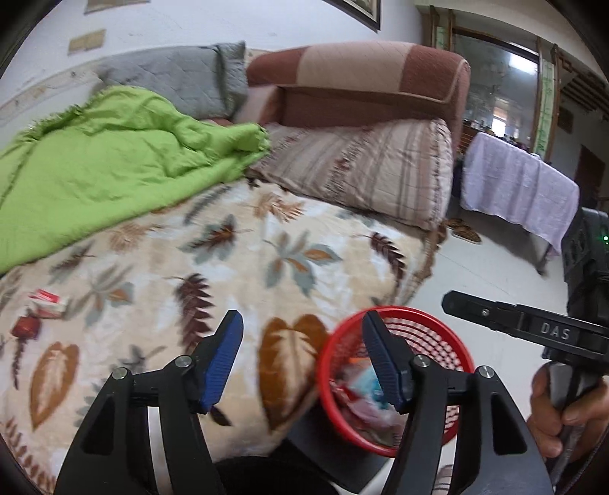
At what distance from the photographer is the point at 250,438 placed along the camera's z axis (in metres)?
0.201

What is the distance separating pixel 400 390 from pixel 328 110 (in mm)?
914

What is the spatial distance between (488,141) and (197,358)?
188.5 cm

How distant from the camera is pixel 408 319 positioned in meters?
0.307

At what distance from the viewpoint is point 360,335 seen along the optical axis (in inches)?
12.51

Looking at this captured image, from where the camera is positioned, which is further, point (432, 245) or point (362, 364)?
point (432, 245)

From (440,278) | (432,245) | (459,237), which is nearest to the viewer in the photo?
(432,245)

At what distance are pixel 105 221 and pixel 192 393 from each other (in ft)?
2.038

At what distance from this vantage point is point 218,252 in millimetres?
409

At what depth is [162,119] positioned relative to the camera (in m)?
0.594

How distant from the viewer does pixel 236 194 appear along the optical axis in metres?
0.605

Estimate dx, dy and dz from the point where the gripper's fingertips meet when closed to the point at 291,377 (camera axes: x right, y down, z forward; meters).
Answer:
(-0.014, 0.109, 0.114)

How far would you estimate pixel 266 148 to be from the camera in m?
0.715

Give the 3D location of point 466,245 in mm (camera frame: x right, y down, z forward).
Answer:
(1111, -57, 1311)

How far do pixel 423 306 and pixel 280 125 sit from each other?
994 millimetres

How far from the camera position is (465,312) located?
0.136 metres

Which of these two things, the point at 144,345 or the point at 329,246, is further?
the point at 329,246

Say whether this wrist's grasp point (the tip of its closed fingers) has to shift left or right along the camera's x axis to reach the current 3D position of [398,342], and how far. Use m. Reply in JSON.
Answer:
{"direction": "right", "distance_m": 0.039}

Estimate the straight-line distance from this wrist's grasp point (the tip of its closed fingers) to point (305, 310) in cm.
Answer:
18.9

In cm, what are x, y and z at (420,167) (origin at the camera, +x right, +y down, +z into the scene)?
(27.5, -20.2, 47.3)

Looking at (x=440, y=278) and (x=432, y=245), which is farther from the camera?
(x=440, y=278)

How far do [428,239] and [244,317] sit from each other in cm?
47.8

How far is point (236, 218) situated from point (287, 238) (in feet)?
0.466

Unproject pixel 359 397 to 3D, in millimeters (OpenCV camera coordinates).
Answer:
(75, 191, 262)

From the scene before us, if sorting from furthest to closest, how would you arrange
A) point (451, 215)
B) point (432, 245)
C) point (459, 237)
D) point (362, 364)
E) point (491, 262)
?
1. point (451, 215)
2. point (459, 237)
3. point (491, 262)
4. point (432, 245)
5. point (362, 364)

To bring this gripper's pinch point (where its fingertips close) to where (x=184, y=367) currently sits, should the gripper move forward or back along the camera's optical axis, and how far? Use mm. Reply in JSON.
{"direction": "back", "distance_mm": 60}

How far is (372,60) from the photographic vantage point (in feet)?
1.708
